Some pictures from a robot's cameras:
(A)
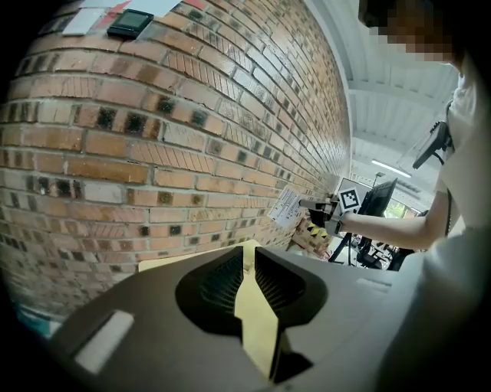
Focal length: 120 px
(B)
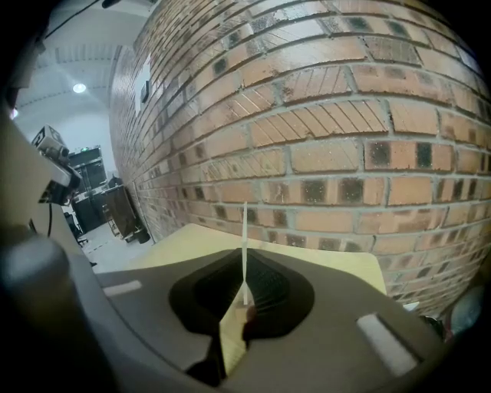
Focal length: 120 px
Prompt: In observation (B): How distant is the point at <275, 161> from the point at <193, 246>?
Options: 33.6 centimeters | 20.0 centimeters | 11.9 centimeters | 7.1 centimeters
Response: 33.6 centimeters

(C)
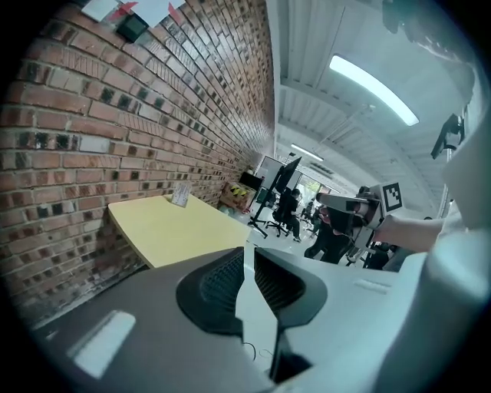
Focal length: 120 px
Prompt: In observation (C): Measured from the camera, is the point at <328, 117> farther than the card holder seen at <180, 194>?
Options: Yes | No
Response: Yes

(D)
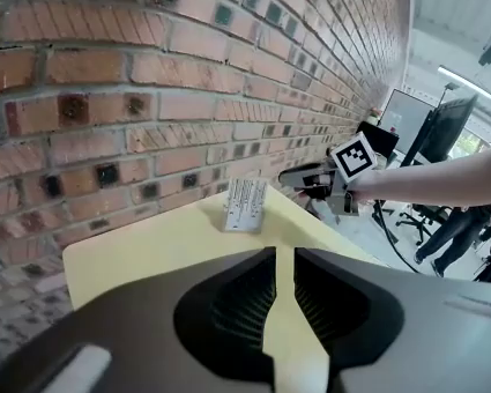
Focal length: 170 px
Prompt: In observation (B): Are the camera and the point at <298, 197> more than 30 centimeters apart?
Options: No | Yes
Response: No

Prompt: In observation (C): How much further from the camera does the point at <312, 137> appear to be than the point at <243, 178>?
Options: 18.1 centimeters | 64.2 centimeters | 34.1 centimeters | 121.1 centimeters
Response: 64.2 centimeters

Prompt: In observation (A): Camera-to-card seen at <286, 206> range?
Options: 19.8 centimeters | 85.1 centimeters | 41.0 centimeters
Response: 41.0 centimeters

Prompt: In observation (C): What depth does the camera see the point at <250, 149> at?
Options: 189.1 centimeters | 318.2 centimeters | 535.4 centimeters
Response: 189.1 centimeters

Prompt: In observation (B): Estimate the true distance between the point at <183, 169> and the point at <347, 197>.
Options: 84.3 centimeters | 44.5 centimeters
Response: 44.5 centimeters

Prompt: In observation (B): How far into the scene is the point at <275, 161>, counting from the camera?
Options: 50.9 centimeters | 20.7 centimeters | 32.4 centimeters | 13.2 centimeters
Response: 20.7 centimeters

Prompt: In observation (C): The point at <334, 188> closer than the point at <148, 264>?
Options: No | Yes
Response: No

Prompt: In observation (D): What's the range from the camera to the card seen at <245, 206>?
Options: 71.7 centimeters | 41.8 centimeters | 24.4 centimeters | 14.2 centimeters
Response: 41.8 centimeters

